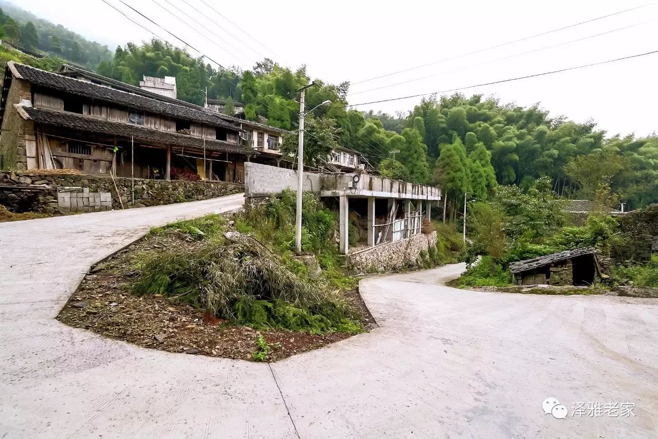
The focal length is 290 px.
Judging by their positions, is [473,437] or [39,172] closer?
[473,437]

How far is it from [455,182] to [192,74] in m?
40.5

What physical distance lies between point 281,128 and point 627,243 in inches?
912

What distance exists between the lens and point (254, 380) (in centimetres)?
262

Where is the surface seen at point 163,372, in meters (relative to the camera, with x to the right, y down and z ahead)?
(-1.44, 1.34, 2.56)

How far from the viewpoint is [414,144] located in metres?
28.5

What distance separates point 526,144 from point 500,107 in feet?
43.9

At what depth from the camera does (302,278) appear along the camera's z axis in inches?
202

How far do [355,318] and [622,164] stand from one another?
123 ft

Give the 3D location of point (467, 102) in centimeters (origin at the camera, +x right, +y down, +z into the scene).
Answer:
(1830, -1554, 3894)

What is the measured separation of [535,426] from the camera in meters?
2.20

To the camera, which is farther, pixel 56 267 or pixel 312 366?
pixel 56 267

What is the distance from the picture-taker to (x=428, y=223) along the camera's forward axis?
2262 cm

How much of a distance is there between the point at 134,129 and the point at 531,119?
42972mm

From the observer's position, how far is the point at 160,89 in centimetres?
3212

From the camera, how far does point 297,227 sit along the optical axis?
815 cm

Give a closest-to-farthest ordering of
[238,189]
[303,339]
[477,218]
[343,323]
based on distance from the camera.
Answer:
[303,339] < [343,323] < [477,218] < [238,189]

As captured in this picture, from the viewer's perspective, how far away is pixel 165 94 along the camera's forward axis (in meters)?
32.2

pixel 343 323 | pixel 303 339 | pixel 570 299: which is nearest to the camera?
pixel 303 339

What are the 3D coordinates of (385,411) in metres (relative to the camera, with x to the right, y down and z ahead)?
(0.44, 1.51, 2.30)

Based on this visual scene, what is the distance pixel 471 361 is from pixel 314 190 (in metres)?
8.97

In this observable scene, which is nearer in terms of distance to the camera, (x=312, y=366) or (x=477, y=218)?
(x=312, y=366)

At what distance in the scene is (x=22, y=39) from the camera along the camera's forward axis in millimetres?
49281
